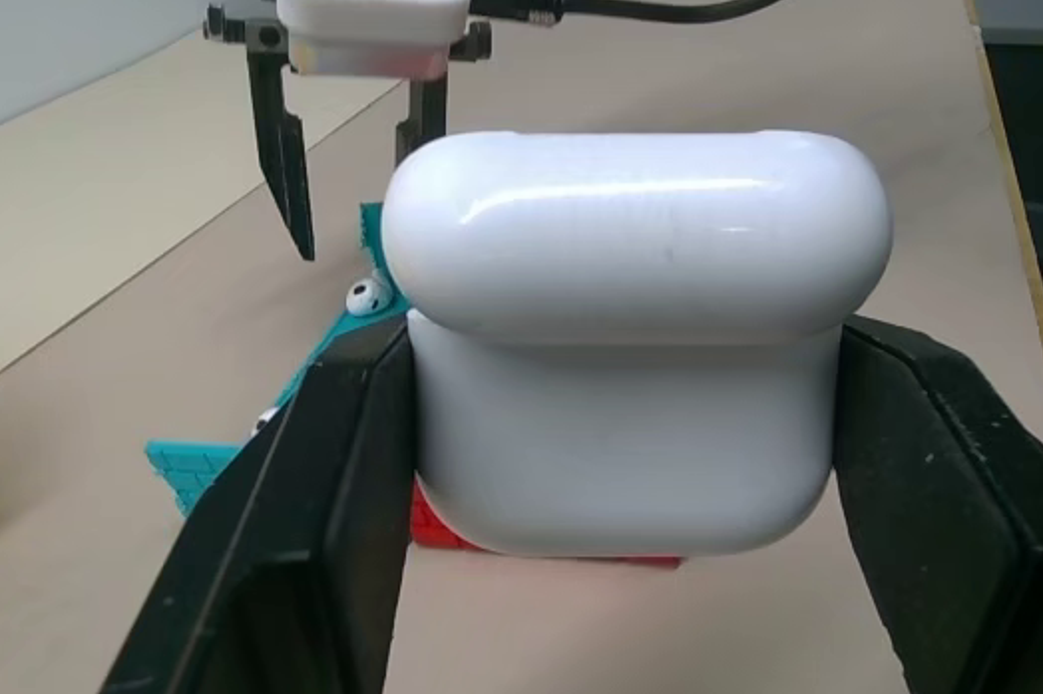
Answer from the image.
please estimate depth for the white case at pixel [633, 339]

I'd say 7.8 cm.

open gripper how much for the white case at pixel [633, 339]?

Maybe 4.7 cm.

